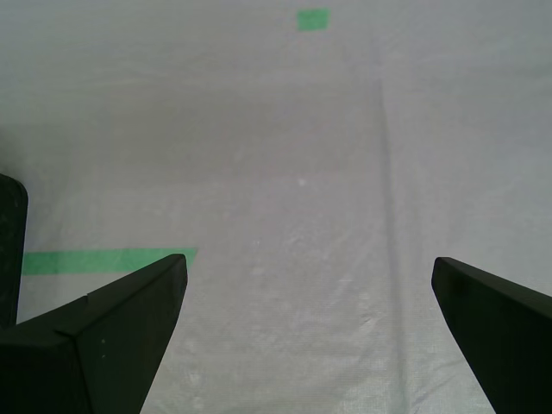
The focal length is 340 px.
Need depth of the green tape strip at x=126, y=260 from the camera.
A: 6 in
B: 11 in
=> B: 11 in
